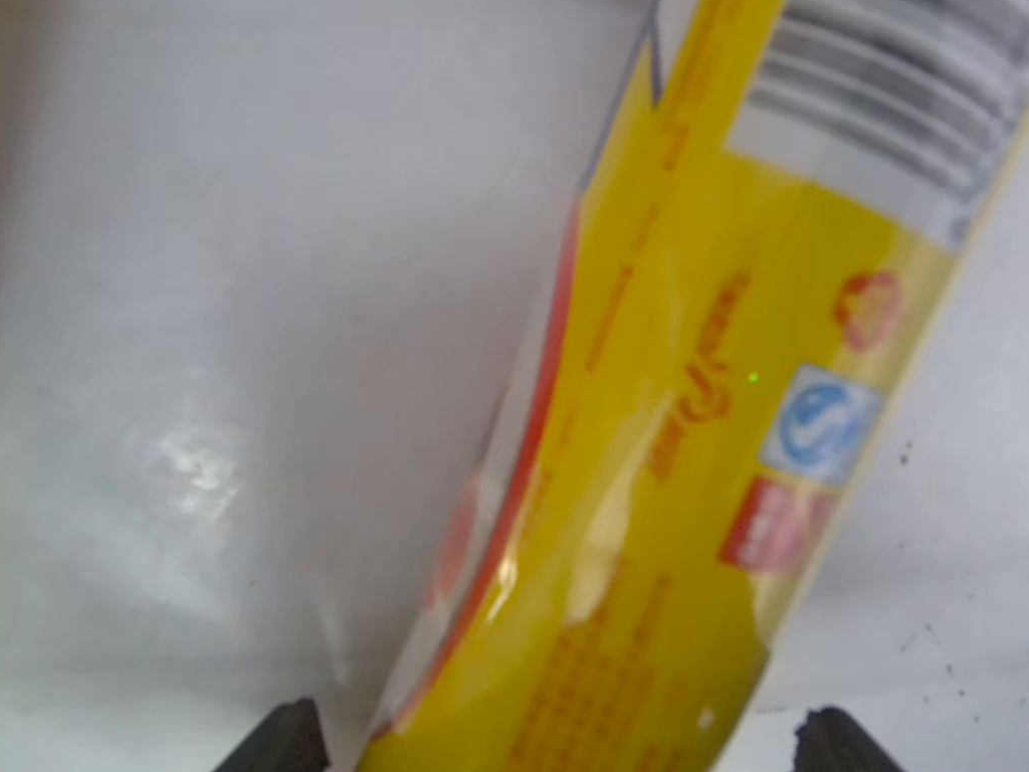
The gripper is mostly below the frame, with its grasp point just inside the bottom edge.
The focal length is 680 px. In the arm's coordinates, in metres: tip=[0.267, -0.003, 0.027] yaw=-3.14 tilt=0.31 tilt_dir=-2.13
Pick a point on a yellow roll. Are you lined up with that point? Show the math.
Yellow roll: at (662, 500)
Spot straight below the gripper: (555, 679)
Error right in the picture ≈ 0.004 m
Error up in the picture ≈ 0.046 m
Picture right, in the arm's axes = (cos(yaw), sin(yaw)) = (cos(-3.14), sin(-3.14)) = (-1.000, -0.002)
Picture up, in the arm's axes = (-sin(yaw), cos(yaw)) = (0.002, -1.000)
Move = error right × picture right + error up × picture up = 0.004 × (-1.000, -0.002) + 0.046 × (0.002, -1.000) = (-0.004, -0.046) m
Target = tip + move = (0.267, -0.003) + (-0.004, -0.046) = (0.263, -0.049) m
Length of the move = √((-0.004)² + (-0.046)²) = 0.046 m
Lined up (within 0.02 m)? 0.046 ≥ 0.02, so no
